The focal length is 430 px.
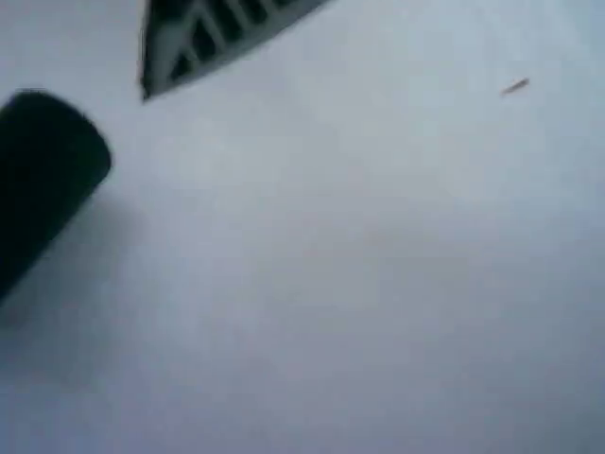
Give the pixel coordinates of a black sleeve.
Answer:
(38, 174)

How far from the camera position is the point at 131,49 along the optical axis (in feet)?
0.486

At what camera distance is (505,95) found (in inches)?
5.96

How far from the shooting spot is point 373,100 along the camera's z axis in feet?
0.503
